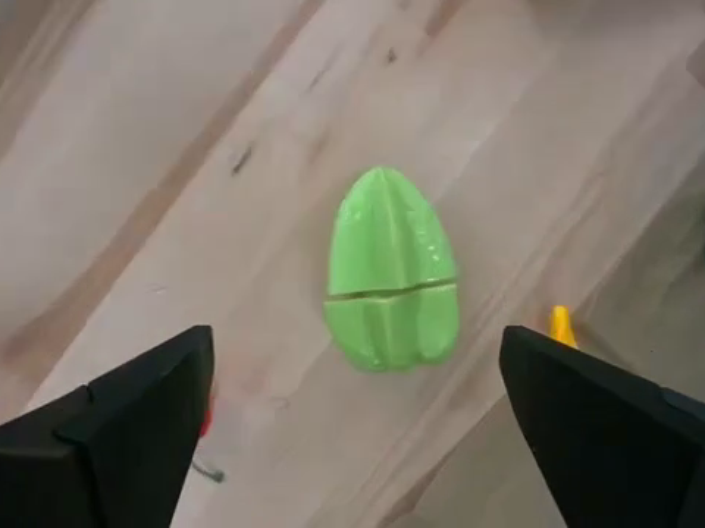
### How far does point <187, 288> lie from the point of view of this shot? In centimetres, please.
Its depth is about 18.9 cm.

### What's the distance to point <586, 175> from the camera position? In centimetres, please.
The depth is 21.8 cm.

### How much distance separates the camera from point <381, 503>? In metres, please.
That's 0.224 m.

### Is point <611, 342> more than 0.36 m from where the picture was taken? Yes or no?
No.

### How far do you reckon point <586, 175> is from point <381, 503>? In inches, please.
About 7.0 in, straight-line.

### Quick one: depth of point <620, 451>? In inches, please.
2.9 in.

